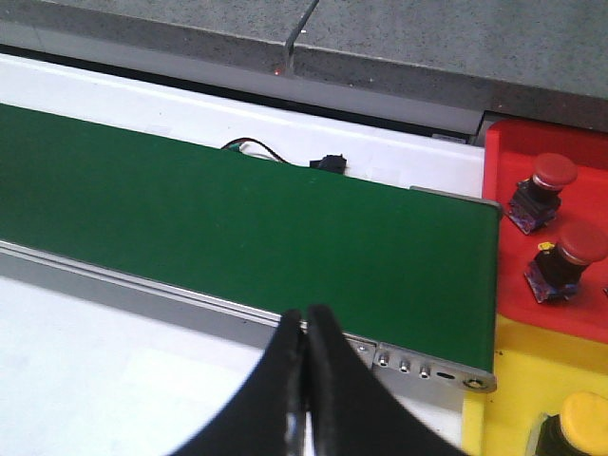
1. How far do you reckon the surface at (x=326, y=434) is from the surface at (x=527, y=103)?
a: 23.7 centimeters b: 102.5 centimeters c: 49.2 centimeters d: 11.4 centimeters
c: 49.2 centimeters
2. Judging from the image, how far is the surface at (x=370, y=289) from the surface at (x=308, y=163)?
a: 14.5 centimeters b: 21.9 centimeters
b: 21.9 centimeters
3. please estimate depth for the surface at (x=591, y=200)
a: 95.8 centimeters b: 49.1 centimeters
b: 49.1 centimeters
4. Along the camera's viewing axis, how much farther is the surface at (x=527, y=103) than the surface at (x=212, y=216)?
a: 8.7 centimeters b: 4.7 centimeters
a: 8.7 centimeters
